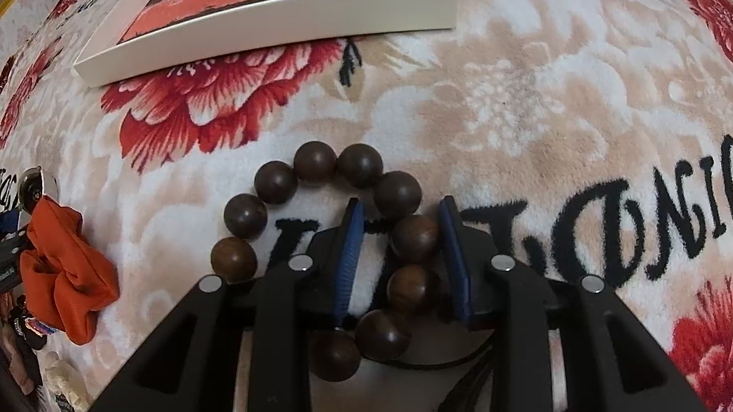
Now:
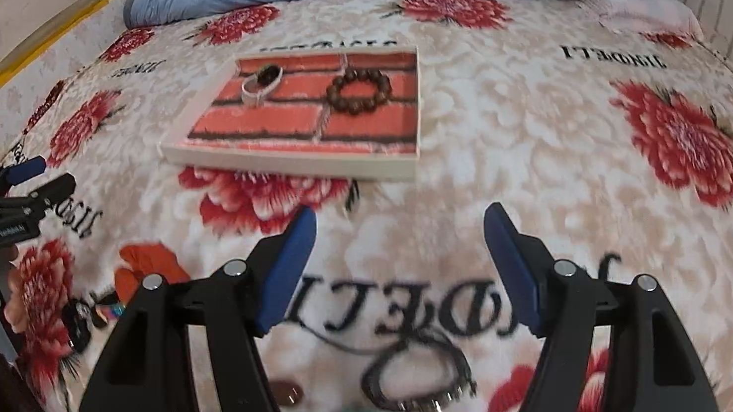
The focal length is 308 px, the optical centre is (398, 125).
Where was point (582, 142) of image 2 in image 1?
[648, 0]
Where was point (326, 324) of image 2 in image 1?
hidden
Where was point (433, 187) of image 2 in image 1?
[481, 38]
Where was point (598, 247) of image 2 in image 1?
[714, 127]
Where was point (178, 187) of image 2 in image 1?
[99, 114]
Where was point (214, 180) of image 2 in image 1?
[141, 89]
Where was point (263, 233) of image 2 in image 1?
[204, 151]
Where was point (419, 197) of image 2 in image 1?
[464, 54]
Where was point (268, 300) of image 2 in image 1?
on the gripper
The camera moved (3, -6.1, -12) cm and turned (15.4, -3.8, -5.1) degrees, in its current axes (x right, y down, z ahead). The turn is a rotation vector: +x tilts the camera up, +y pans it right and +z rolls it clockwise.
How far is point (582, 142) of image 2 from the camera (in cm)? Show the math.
In image 1: (648, 0)
Lens distortion: too large to triangulate
Depth by eye ~ 32.1 cm
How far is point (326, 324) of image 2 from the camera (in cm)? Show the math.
In image 1: hidden, so can't triangulate
Depth by eye ~ 19.4 cm
